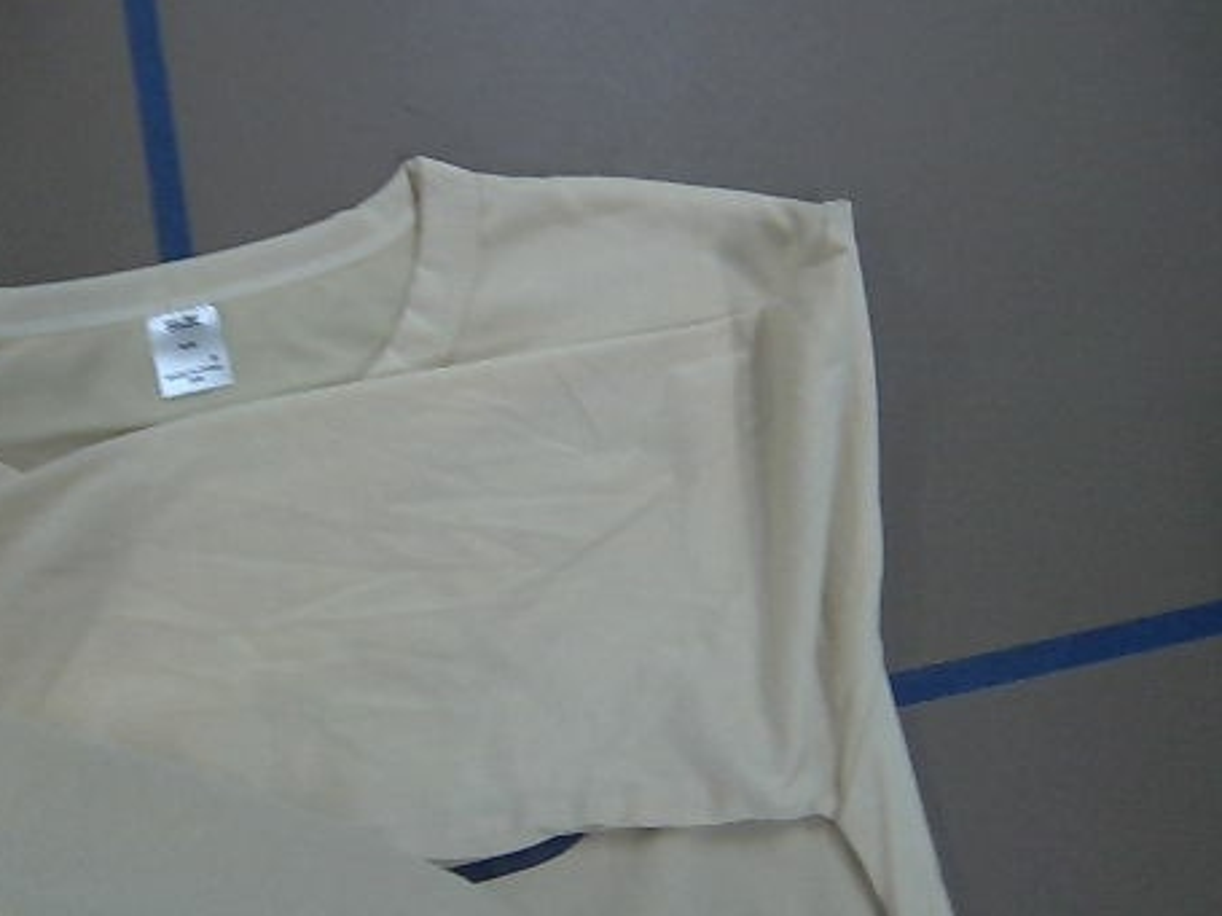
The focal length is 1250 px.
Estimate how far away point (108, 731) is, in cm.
35.0
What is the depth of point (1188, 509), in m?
0.39
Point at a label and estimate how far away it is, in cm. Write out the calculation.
Position in the image: (189, 353)
Edge pixels: (181, 311), (197, 390)
Size in pixels = √((197 − 181)² + (390 − 311)²) = 81 px
Actual size ≈ 2.5 cm
Depth = focal length × actual size / size in pixels = 1250 × 2.5 / 81 = 38.6 cm
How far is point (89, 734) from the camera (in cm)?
34.8
